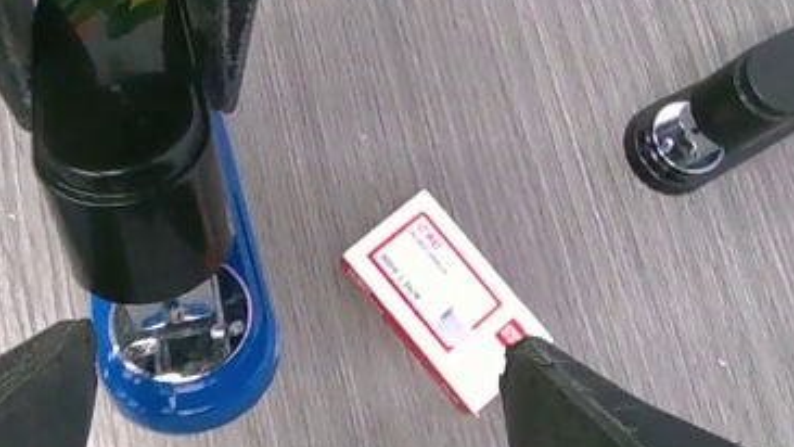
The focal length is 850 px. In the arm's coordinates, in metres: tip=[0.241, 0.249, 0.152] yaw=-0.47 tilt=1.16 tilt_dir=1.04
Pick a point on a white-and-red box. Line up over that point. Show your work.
White-and-red box: pixel (417, 265)
Going straight down, the gripper lands at: (281, 369)
Error right in the image ≈ 0.057 m
Error up in the image ≈ 0.050 m
Image right, in the arm's axes = (cos(yaw), sin(yaw)) = (cos(-0.47), sin(-0.47)) = (0.892, -0.453)
Image up, in the arm's axes = (-sin(yaw), cos(yaw)) = (0.453, 0.892)
Move = error right × image right + error up × image up = 0.057 × (0.892, -0.453) + 0.050 × (0.453, 0.892) = (0.073, 0.019) m
New position = tip + move = (0.241, 0.249) + (0.073, 0.019) = (0.314, 0.268) m
Distance to move = √(0.073² + 0.019²) = 0.075 m
Already lined up (within 0.02 m)? 0.075 ≥ 0.02, so no
